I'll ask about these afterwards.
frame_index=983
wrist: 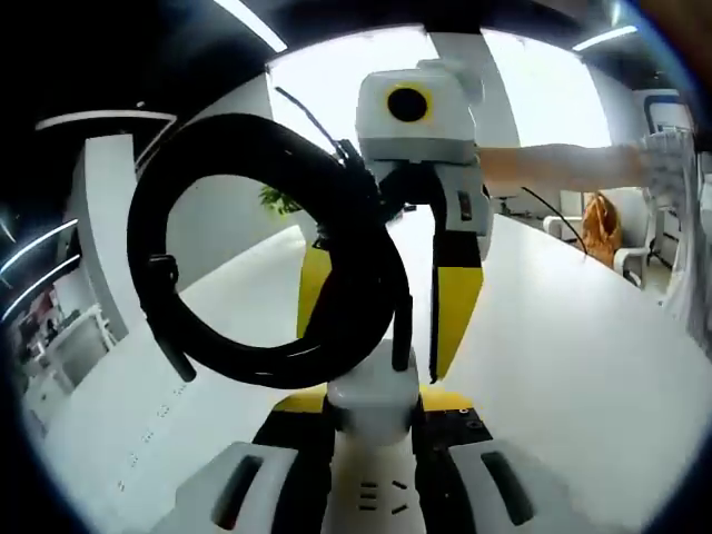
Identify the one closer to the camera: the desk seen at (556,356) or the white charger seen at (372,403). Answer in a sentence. Of the white charger seen at (372,403) and the desk seen at (556,356), the one nearer the lens is the white charger.
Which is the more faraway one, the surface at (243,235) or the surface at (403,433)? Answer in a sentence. Ranking the surface at (243,235) and the surface at (403,433) by depth, the farther comes out as the surface at (243,235).
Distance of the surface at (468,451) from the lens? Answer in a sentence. The surface at (468,451) appears at a camera distance of 51 mm.
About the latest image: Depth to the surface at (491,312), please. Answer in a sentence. Measured from the camera, the surface at (491,312) is 232 mm away.
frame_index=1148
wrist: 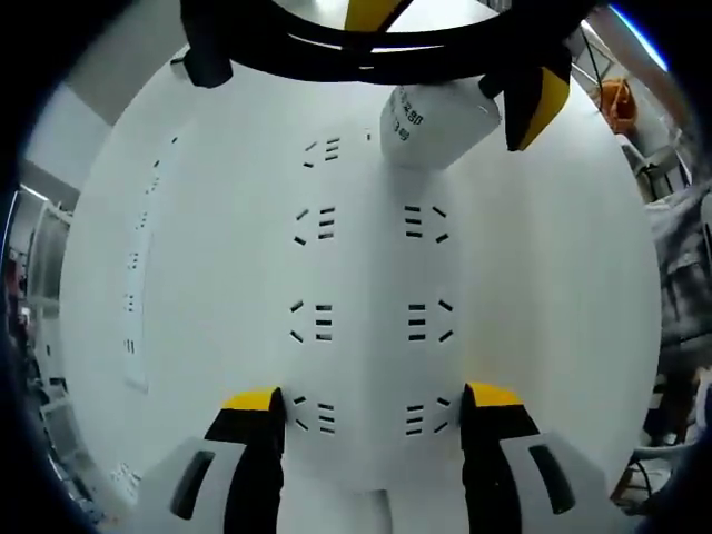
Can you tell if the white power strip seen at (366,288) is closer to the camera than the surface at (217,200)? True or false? True
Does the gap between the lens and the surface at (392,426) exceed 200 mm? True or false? False
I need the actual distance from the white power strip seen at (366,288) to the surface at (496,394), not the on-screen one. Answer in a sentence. The segment joining the white power strip seen at (366,288) and the surface at (496,394) has a length of 72 mm.
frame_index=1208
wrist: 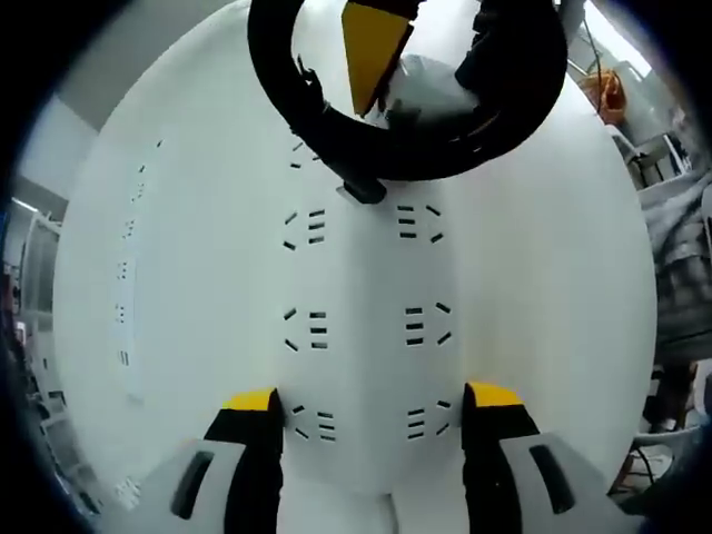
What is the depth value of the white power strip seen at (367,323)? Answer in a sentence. In camera coordinates, the white power strip seen at (367,323) has a depth of 96 mm.
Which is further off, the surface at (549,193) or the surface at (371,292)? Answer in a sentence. Of the surface at (549,193) and the surface at (371,292), the one farther from the camera is the surface at (549,193).
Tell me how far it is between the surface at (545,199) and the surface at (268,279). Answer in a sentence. The Euclidean distance from the surface at (545,199) to the surface at (268,279) measures 208 mm.
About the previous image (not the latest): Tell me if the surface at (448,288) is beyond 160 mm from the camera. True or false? False
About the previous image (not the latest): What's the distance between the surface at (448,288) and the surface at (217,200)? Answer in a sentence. The estimated distance from the surface at (217,200) to the surface at (448,288) is 165 mm.
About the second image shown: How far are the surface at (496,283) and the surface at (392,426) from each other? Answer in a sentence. The 3D distance between the surface at (496,283) and the surface at (392,426) comes to 102 mm.
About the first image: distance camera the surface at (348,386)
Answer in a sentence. The estimated depth of the surface at (348,386) from the camera is 79 mm.
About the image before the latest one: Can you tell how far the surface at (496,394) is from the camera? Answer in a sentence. The camera is separated from the surface at (496,394) by 78 mm.
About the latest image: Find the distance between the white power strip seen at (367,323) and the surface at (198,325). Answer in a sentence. A string stretched from the white power strip seen at (367,323) to the surface at (198,325) would measure 118 mm.
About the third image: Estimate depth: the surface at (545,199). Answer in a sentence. The picture puts the surface at (545,199) at a depth of 139 mm.
